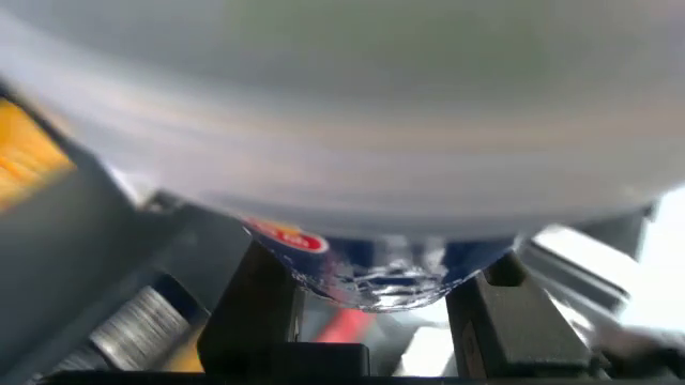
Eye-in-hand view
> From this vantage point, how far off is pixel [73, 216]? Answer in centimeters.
16.1 cm from the camera.
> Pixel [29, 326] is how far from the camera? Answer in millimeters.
Close to 161 mm.
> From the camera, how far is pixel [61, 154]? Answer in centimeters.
It's 14.1 cm away.
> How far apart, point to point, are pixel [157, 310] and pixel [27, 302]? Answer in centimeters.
approx 5.9 cm
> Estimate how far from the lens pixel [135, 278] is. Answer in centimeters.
18.4 cm from the camera.
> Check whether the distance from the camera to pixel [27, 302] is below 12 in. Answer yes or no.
yes
